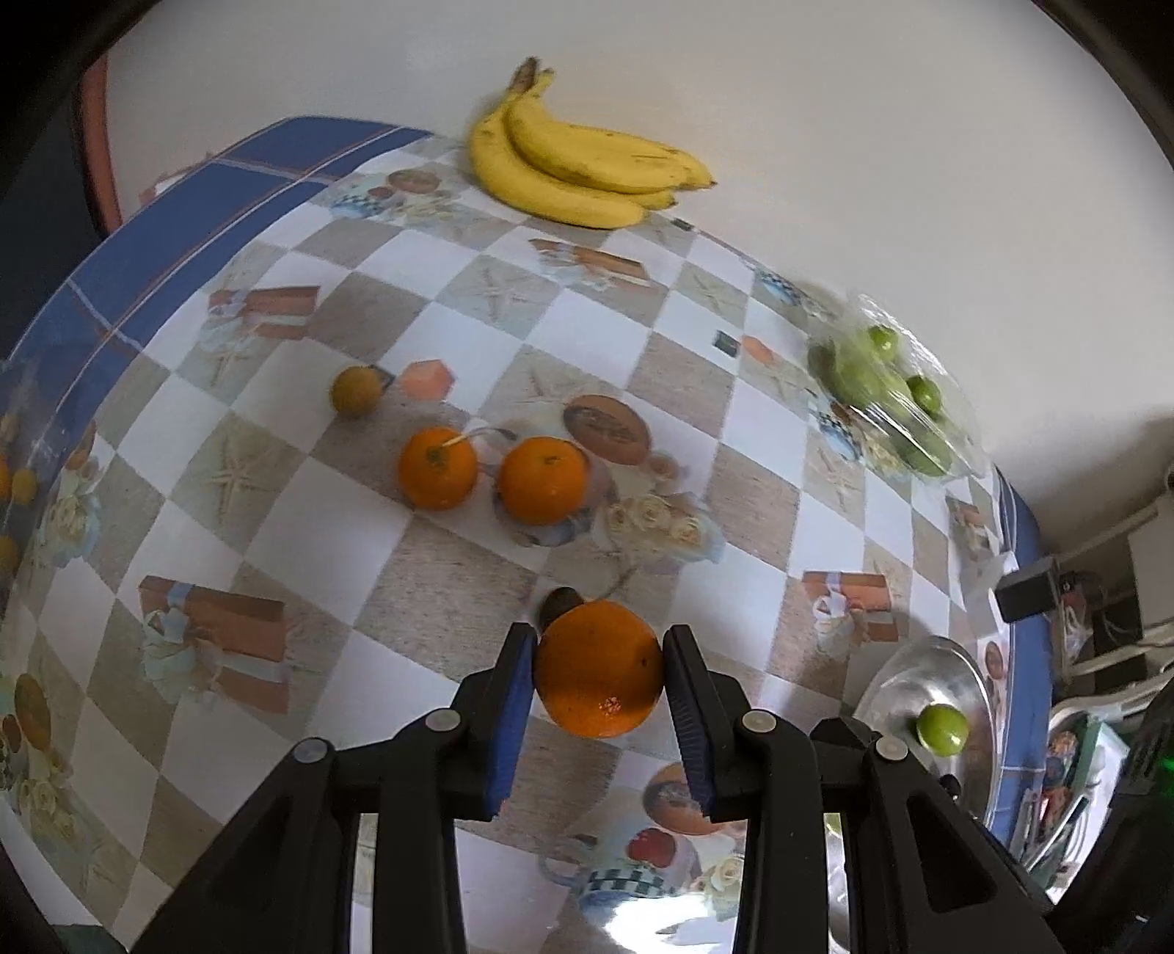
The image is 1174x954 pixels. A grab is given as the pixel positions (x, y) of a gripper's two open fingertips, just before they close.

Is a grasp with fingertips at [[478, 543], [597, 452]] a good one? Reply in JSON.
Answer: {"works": true}

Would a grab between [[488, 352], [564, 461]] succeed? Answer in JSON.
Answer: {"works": false, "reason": "finger_hits_object"}

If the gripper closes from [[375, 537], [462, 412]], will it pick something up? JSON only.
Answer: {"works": true}

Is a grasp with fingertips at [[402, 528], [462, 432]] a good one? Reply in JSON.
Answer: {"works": true}

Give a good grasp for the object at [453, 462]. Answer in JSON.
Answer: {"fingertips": [[420, 423], [462, 540]]}

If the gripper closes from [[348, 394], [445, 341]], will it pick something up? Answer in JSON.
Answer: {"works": false, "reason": "finger_hits_object"}

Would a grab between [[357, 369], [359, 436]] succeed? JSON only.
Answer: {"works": true}

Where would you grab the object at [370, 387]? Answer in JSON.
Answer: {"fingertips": [[306, 431], [407, 370]]}

